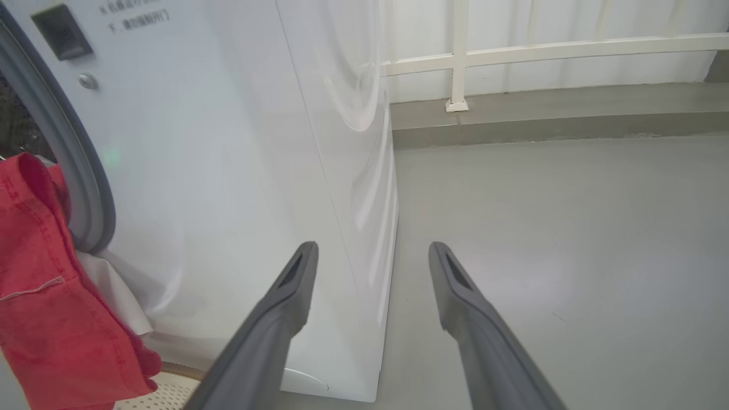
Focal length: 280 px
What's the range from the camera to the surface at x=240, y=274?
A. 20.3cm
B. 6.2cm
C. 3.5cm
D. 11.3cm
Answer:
A. 20.3cm
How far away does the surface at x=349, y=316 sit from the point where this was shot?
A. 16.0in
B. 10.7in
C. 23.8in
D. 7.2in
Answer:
B. 10.7in
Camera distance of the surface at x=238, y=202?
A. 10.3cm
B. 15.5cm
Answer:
B. 15.5cm
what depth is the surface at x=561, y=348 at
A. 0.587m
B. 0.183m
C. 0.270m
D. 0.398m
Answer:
D. 0.398m
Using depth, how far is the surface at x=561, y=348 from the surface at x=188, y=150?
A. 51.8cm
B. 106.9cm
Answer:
A. 51.8cm
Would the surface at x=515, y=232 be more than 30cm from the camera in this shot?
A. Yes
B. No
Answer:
A. Yes
